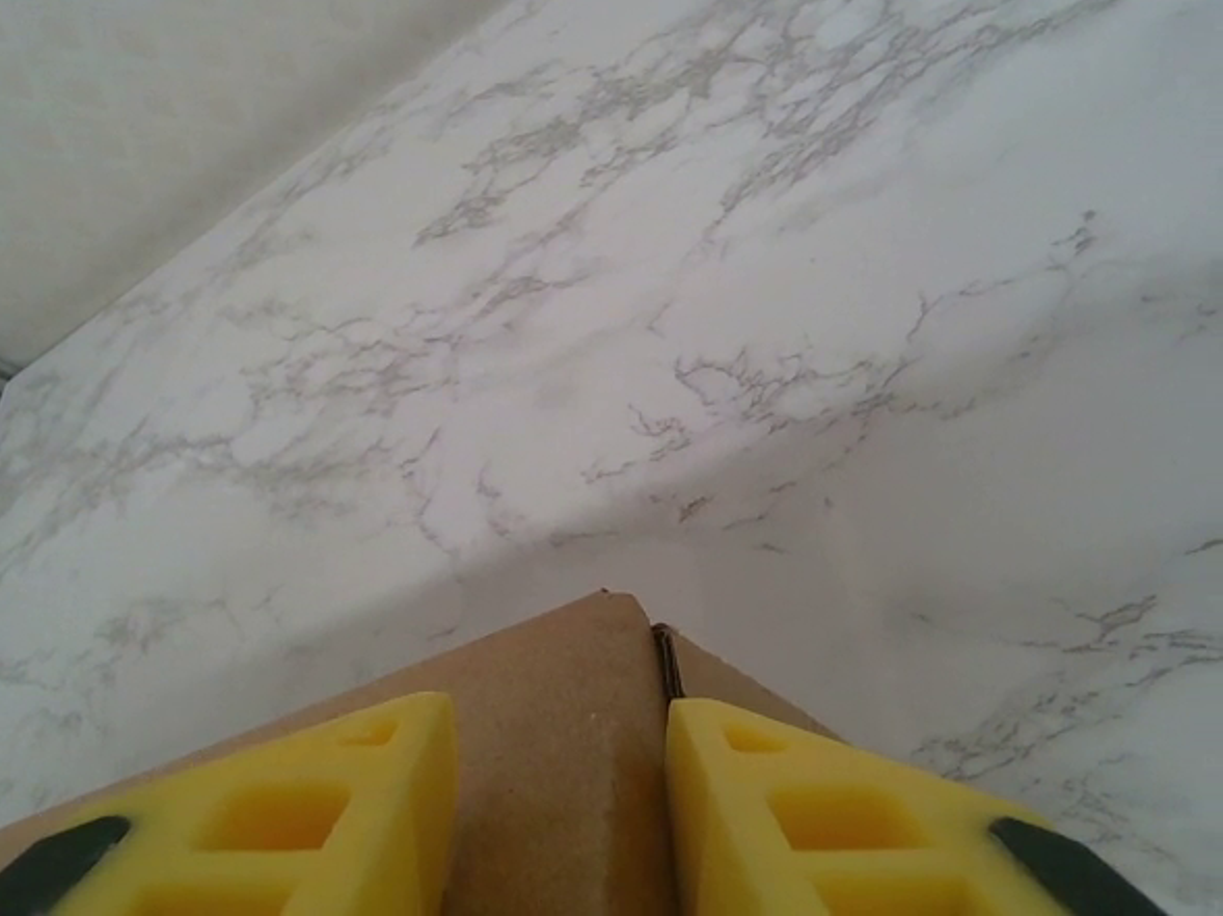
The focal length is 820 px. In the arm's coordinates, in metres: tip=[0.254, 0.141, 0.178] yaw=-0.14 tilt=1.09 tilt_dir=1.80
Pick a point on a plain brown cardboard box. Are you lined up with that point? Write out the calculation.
Plain brown cardboard box: pixel (561, 817)
Where the gripper would land if lowered straight down: (596, 748)
Gap right in the picture ≈ -0.002 m
Gap up in the picture ≈ -0.007 m
Picture right, in the arm's axes = (cos(yaw), sin(yaw)) = (cos(-0.14), sin(-0.14)) = (0.990, -0.140)
Picture up, in the arm's axes = (-sin(yaw), cos(yaw)) = (0.140, 0.990)
Move = gap right * picture right + gap up * picture up = -0.002 * (0.990, -0.140) + (-0.007) * (0.140, 0.990) = (-0.003, -0.007) m
Goal = tip + move = (0.254, 0.141) + (-0.003, -0.007) = (0.251, 0.134) m
Length of the move = sqrt((-0.003)^2 + (-0.007)^2) = 0.008 m
Lined up (within 0.02 m)? 0.008 < 0.02, so yes
